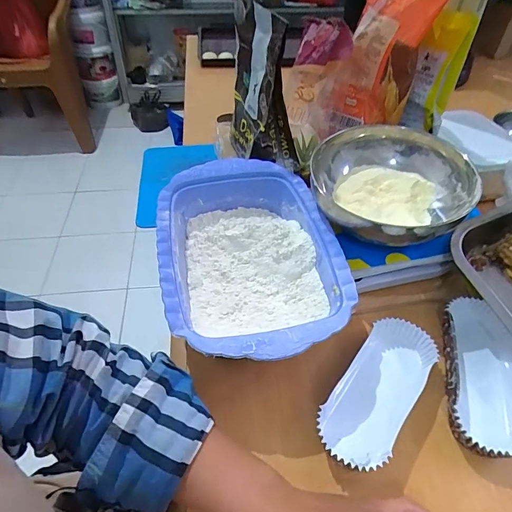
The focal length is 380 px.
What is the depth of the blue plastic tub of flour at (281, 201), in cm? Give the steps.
Edge pixels: (158, 270), (350, 270)
True span ≈ 20.5 cm
Span in the image = 350 - 158 = 192 px
Depth = focal length × true span / span in the image = 380 × 20.5 / 192 = 40.6 cm
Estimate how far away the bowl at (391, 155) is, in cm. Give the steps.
Edge pixels: (310, 186), (482, 186)
True span ≈ 18.7 cm
Span in the image = 482 - 310 = 172 px
Depth = focal length × true span / span in the image = 380 × 18.7 / 172 = 41.3 cm
